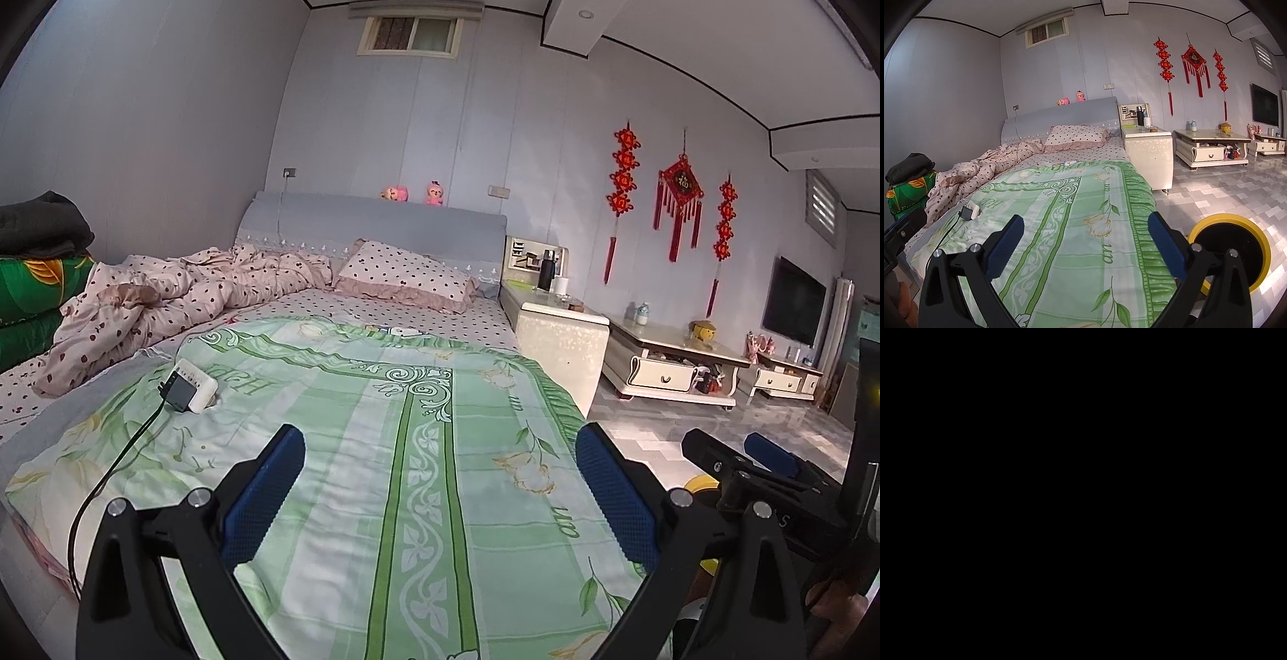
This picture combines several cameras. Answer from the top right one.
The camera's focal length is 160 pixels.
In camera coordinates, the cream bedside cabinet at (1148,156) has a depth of 131.4 cm.
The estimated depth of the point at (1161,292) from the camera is 20.7 cm.
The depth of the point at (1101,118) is 205.0 cm.
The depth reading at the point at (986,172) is 121.7 cm.
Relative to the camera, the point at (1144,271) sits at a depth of 26.2 cm.
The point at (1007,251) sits 7.9 cm from the camera.
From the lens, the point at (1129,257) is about 30.8 cm away.
